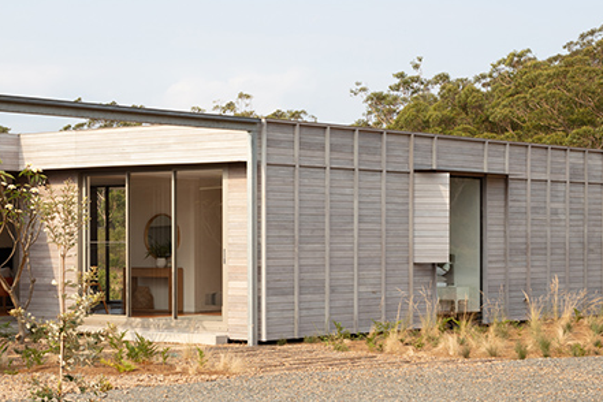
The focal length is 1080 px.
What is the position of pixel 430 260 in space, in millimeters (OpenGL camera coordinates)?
(1628, -753, -13962)

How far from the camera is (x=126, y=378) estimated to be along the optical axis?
9.10m

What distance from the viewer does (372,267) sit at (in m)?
13.4

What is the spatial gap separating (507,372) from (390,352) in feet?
7.03

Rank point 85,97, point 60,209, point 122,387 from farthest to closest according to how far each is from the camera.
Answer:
point 85,97
point 60,209
point 122,387

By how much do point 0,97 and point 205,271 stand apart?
540cm

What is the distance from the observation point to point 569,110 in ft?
102

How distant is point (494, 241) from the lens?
49.2 feet

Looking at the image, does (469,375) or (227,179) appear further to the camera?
(227,179)

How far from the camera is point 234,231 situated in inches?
498

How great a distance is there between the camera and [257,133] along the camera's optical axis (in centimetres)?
1212

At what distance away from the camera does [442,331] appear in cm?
1321

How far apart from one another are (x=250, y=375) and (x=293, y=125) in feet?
12.8

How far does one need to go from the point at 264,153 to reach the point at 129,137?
2338 millimetres

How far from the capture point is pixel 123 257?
1424 centimetres

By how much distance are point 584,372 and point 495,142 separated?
590cm

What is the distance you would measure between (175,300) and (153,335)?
37.8 inches

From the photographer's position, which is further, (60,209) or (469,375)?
(60,209)

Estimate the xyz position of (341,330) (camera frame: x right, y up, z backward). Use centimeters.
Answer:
(45, -147, -1249)

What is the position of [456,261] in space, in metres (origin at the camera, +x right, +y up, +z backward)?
(2.05, -0.80, -14.61)

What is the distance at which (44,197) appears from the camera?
507 inches

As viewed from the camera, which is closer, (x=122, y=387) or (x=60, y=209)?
(x=122, y=387)

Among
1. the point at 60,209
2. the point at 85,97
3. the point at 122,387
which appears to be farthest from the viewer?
the point at 85,97
